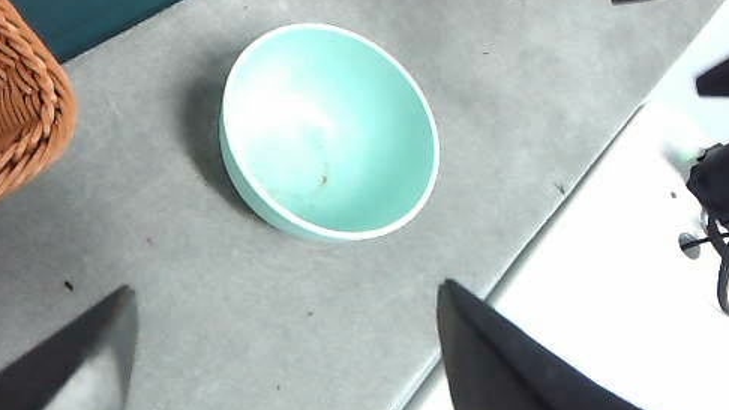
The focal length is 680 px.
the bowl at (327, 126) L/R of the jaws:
right
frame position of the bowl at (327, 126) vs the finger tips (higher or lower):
higher
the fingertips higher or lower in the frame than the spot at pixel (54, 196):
lower
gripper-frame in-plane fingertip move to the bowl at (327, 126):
right by 2.2 centimeters; down by 6.7 centimeters
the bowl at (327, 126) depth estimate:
41.4 centimeters
